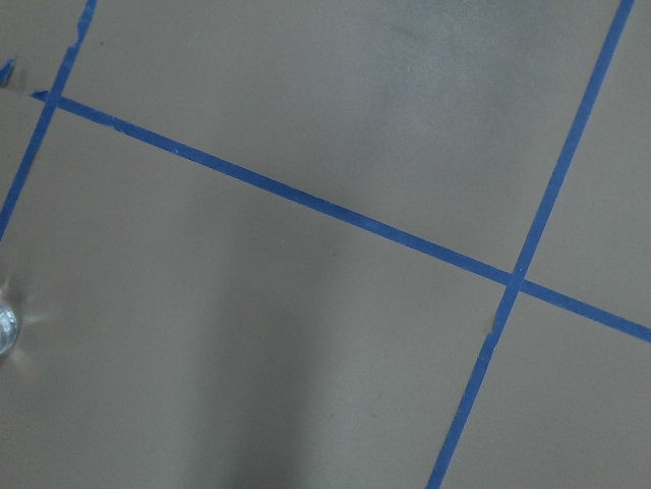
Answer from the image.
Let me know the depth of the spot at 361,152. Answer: Roughly 37.6 cm
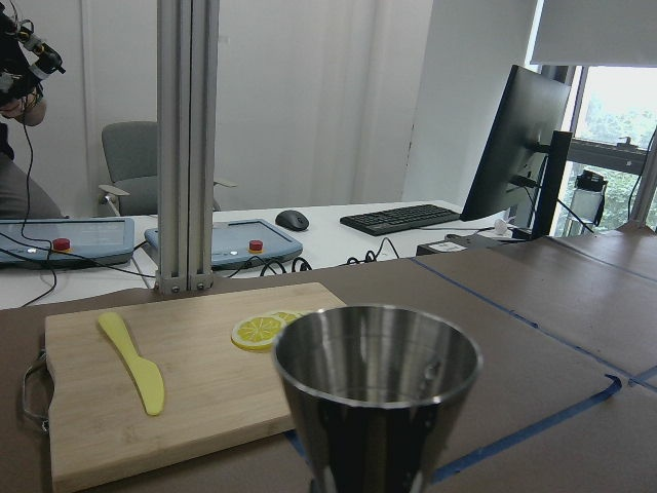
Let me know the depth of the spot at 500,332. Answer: Roughly 61.5 cm
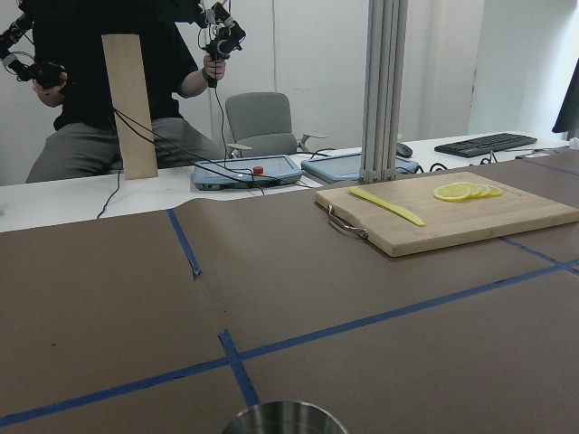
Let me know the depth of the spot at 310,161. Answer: Roughly 128.4 cm
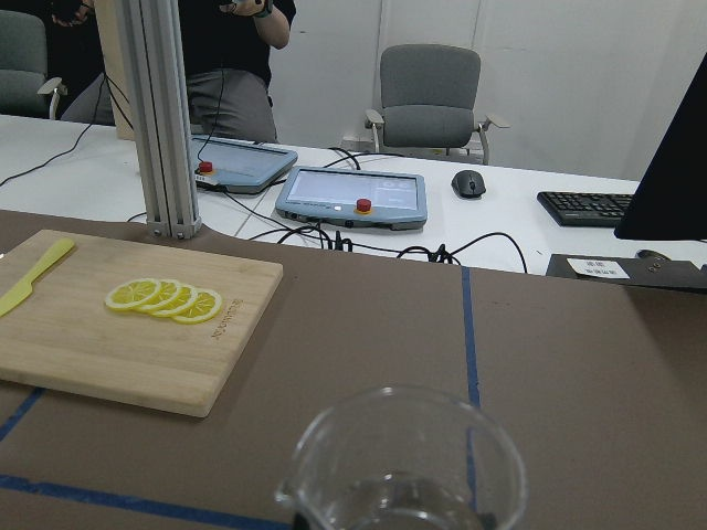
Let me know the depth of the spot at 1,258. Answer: Roughly 60.7 cm
